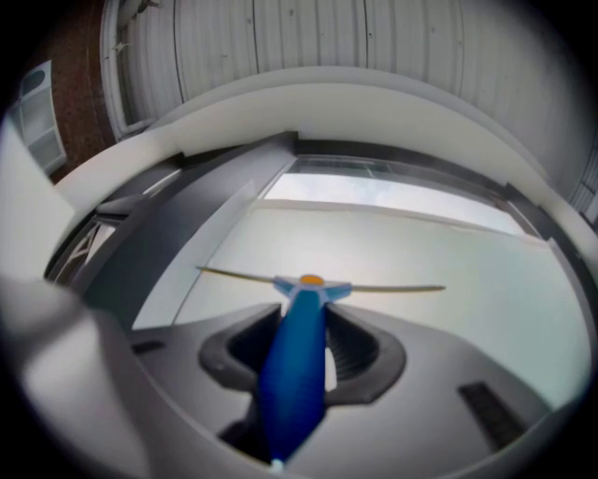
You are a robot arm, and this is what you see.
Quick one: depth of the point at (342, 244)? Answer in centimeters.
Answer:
22.7
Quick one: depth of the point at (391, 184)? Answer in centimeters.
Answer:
47.7
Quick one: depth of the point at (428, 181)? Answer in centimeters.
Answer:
57.4
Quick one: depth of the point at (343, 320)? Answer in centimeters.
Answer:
8.1
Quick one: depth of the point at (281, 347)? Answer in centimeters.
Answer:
7.4
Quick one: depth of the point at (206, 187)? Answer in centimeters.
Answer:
19.1
